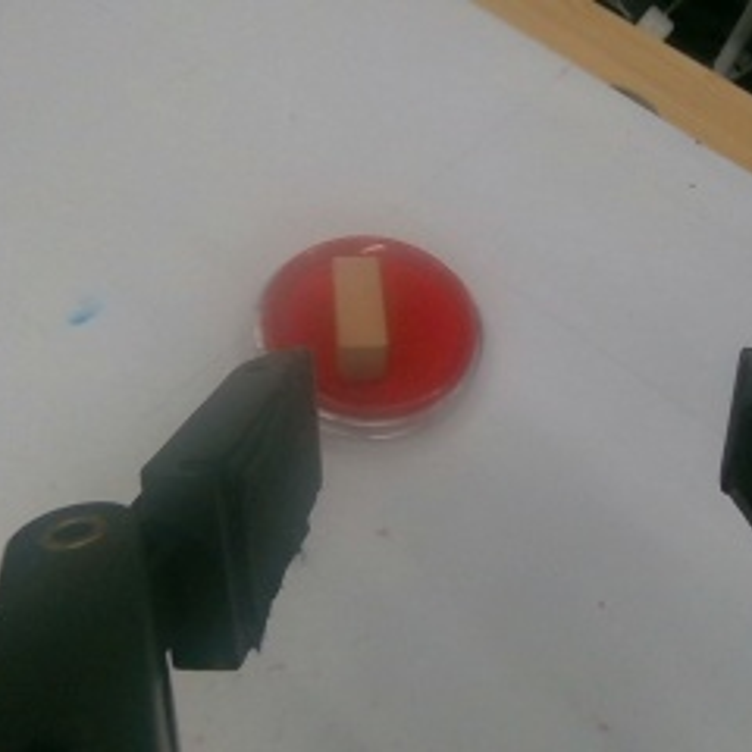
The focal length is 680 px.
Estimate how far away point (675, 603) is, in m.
0.226
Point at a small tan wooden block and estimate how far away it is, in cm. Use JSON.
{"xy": [355, 271], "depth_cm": 22.2}
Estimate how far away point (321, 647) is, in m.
0.198
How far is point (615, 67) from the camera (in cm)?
40.3
